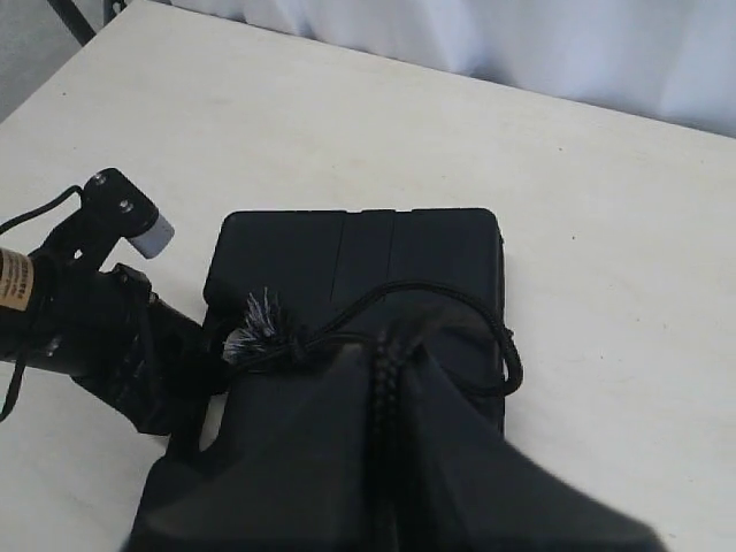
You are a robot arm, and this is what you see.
**Question:** I want to know how far point 558,271 is from point 642,227. Report lengths in millimetres.
**Answer:** 76 mm.

**Question:** depth from camera for point 681,93
Report lengths in millimetres.
**Answer:** 471 mm.

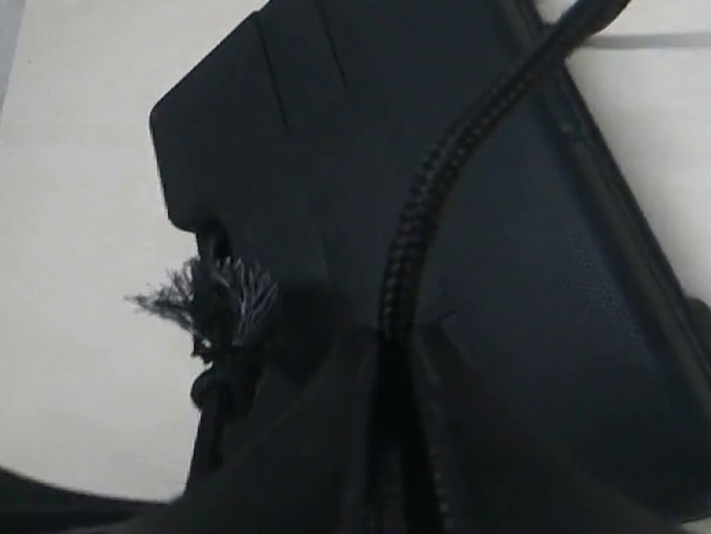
**Question:** I want to know how far point 640,283 is from point 324,114. Report lengths in millimetres.
**Answer:** 150 mm.

**Question:** depth from camera for point 640,283
Report lengths in millimetres.
**Answer:** 207 mm.

